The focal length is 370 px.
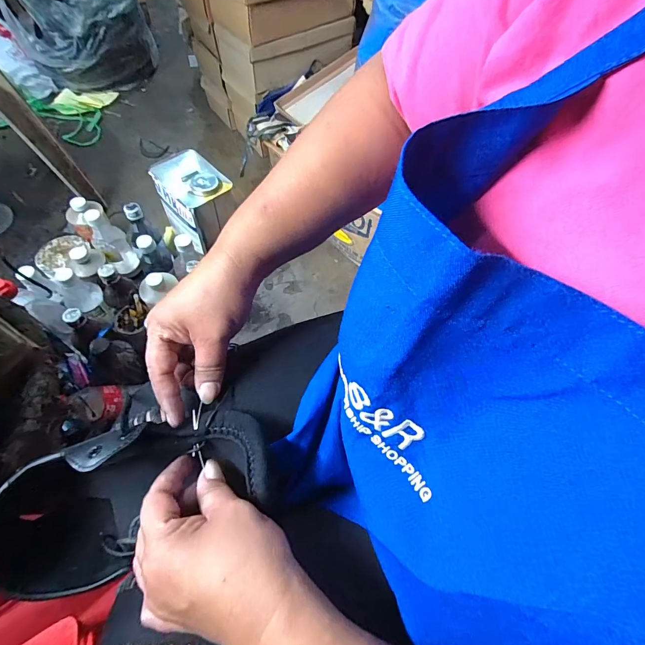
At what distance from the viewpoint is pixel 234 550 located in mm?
209

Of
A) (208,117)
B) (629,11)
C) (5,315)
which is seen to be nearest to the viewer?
(629,11)

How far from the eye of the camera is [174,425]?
0.921ft

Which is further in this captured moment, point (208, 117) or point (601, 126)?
point (208, 117)

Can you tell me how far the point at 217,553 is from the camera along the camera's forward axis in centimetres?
20.9

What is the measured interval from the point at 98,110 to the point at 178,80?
32.9 centimetres

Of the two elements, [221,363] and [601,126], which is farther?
[221,363]

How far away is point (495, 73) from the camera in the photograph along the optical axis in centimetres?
16.4

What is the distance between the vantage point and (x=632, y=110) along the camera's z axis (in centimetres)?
12.8

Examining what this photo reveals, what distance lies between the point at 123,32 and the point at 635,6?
4.976 feet

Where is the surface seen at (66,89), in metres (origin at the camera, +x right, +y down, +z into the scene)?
(-0.829, -0.757, 1.176)

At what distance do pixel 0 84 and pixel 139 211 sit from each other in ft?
1.100

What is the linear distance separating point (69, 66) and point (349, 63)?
0.865 m

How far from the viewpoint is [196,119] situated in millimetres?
1202

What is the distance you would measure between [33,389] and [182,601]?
1.221ft

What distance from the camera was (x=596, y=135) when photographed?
134mm

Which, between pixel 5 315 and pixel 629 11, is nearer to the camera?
pixel 629 11

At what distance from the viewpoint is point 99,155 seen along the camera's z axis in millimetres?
1050

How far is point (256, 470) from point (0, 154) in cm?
130.1

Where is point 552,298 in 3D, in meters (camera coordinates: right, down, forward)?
(0.074, -0.008, 0.118)

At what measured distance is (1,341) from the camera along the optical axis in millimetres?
429

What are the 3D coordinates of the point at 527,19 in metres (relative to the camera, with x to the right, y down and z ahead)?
(0.082, -0.121, 0.144)

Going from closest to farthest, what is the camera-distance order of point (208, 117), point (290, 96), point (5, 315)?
point (5, 315) → point (290, 96) → point (208, 117)
